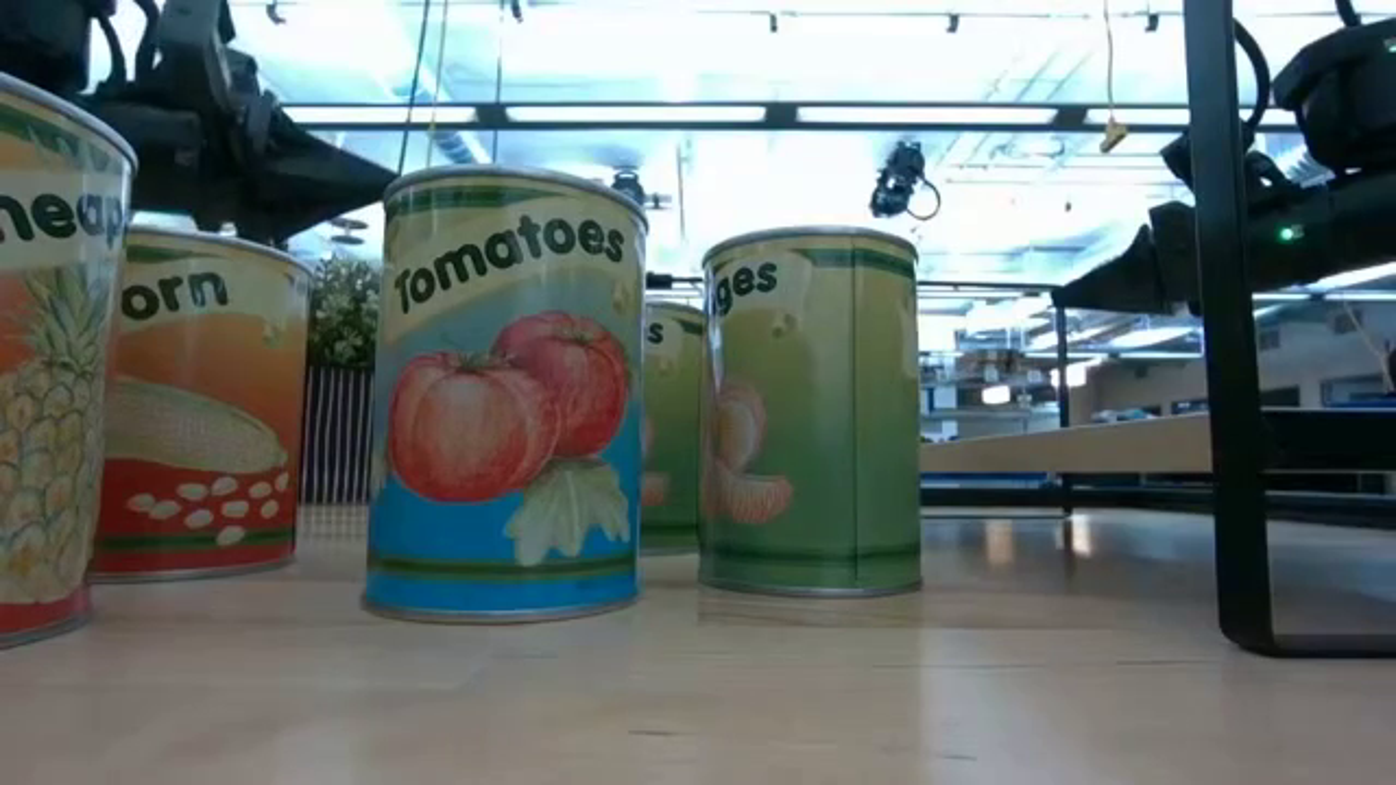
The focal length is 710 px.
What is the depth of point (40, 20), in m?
0.36
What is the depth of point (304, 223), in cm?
41.2
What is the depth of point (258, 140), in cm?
36.7
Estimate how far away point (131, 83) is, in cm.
37.8
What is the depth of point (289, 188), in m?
0.39
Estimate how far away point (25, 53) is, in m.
0.36
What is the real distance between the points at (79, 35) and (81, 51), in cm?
0.7
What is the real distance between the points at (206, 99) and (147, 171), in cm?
6.7
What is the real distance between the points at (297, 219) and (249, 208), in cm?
2.5
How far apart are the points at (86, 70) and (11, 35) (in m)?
0.03
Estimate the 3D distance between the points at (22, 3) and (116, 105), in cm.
6.1
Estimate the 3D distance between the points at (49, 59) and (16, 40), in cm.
1.4
